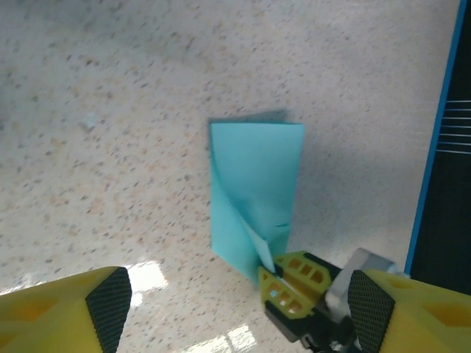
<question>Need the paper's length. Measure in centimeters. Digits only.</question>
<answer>14.4</answer>
